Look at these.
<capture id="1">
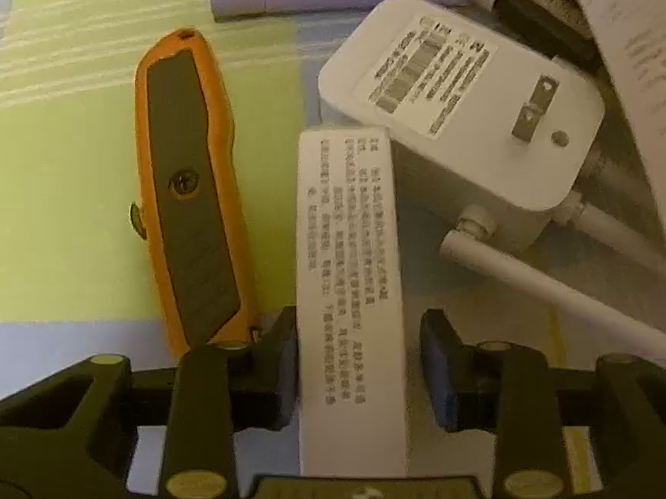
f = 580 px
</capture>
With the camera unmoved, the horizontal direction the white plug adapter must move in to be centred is left.
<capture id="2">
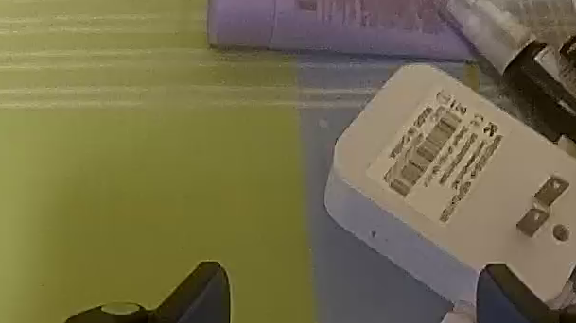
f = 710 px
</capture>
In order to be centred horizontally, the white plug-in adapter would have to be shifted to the left.
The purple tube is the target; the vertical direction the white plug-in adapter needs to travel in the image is up.
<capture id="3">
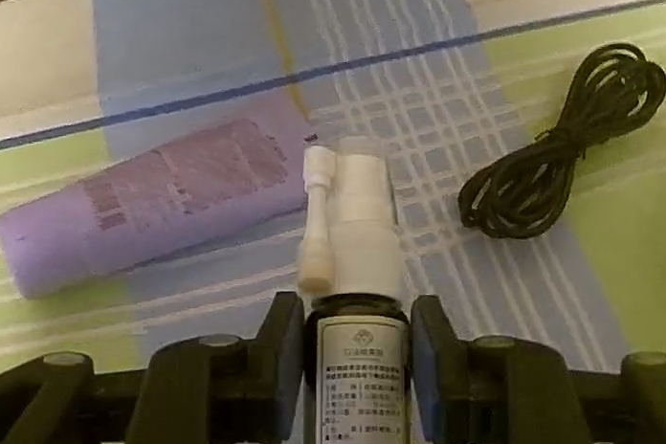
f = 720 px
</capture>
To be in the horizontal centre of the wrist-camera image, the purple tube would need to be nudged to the right.
